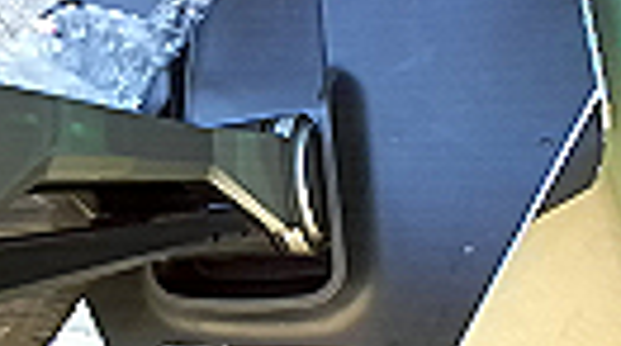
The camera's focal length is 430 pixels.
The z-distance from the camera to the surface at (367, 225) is 15.2 in.
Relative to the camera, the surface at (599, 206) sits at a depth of 24.0 in.
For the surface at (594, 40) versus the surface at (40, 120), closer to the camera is the surface at (40, 120).
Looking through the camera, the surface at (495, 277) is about 14.0 in away.
